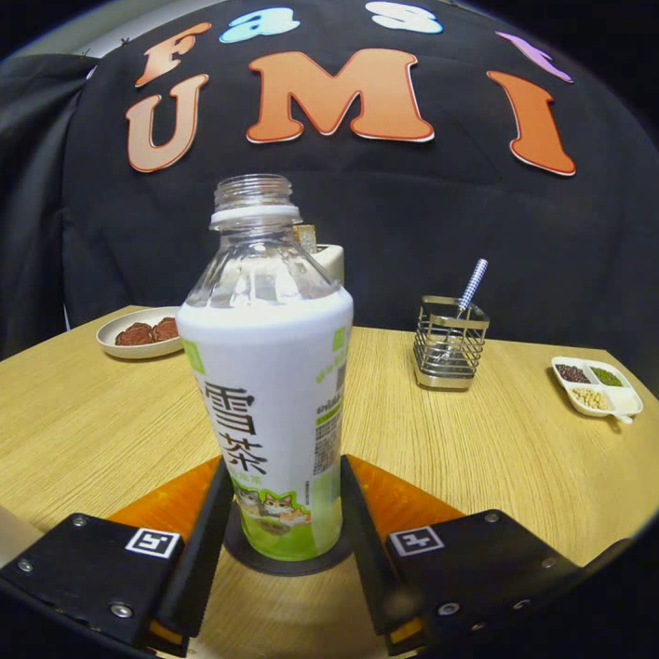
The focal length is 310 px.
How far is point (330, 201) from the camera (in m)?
0.468
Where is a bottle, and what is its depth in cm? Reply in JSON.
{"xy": [264, 317], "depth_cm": 7.5}
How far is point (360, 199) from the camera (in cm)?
44.8
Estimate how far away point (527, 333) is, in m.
0.418
